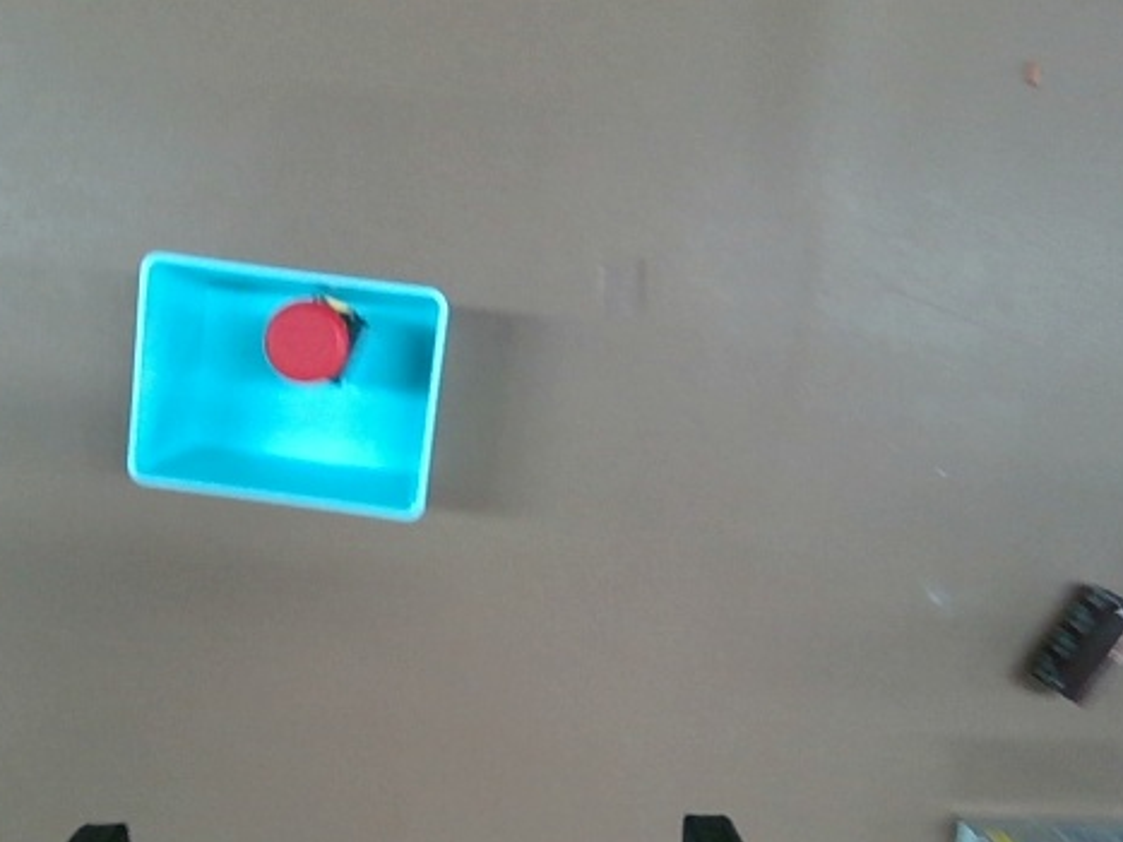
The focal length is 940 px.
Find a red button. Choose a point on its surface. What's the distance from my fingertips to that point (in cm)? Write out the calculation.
Where the fingertips would meet: pixel (413, 841), depth ≈ 16.4 cm
Red button: pixel (306, 333), depth ≈ 42.3 cm
Ahead = object depth - fingertip depth = 42.3 - 16.4 = 25.9 cm
Right of the fingertips ≈ -6.4 cm
Down from the fingertips ≈ -13.3 cm
Straight-line distance = √(ahead² + right² + down²) = √(25.9² + (-6.4)² + (-13.3)²) = 29.8 cm
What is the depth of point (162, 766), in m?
0.55
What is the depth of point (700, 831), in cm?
14.2
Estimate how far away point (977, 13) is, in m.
0.46
